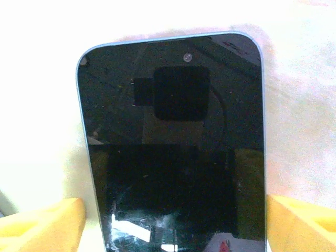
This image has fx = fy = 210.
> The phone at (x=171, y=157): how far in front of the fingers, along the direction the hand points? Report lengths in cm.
about 0.7 centimetres
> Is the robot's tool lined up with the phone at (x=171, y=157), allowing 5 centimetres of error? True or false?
true
